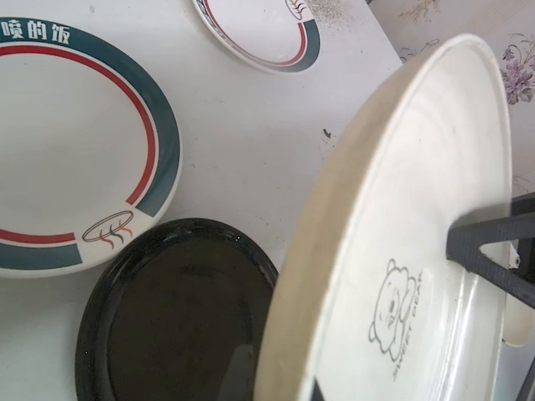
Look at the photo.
Query: A hand reaching in from which edge of the photo is less likely to knock the cream plate @ (x=384, y=323), right or left?
a) right
b) left
Result: b
Query: In a selfie-style mirrored version of this photo, is the black plate @ (x=181, y=294) on the left side?
a) yes
b) no
Result: b
